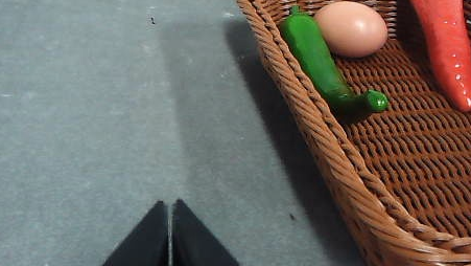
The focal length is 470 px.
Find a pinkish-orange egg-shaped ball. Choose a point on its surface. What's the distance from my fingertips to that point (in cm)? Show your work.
Where the fingertips would meet: pixel (174, 213), depth ≈ 12.3 cm
Pinkish-orange egg-shaped ball: pixel (354, 30), depth ≈ 36.6 cm
Forward = object depth − fingertip depth = 36.6 − 12.3 = 24.3 cm
Right of the fingertips ≈ 14.0 cm
Down from the fingertips ≈ -8.2 cm
Straight-line distance = √(forward² + right² + down²) = √(24.3² + 14.0² + (-8.2)²) = 29.2 cm
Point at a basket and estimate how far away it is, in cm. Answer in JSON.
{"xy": [409, 172], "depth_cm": 28.2}
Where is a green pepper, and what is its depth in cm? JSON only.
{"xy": [301, 30], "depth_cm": 36.2}
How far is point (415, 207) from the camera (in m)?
0.260
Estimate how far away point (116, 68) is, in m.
0.393
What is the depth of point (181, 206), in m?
0.119
